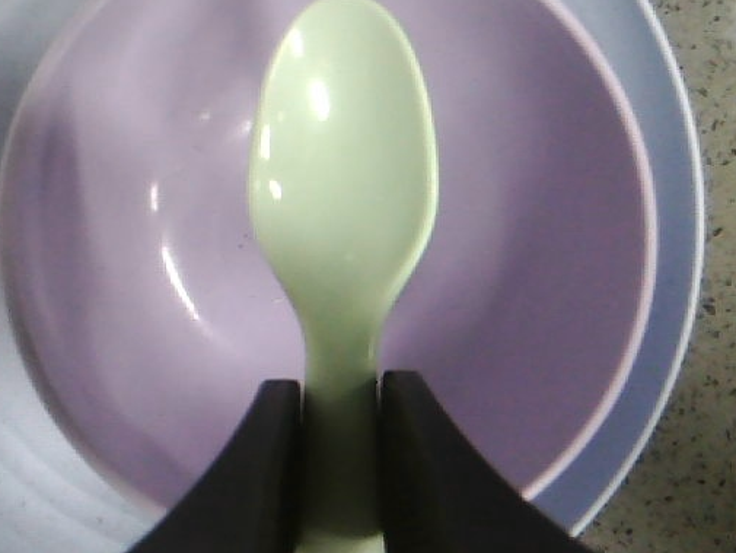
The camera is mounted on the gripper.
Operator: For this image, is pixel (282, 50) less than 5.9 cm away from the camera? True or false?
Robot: false
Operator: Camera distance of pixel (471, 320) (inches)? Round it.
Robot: 8 in
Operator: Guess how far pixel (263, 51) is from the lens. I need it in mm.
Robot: 179 mm
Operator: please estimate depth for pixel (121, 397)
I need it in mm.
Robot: 165 mm
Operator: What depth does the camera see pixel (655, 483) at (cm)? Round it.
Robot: 21 cm
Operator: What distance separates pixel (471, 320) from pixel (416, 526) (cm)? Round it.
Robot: 11 cm
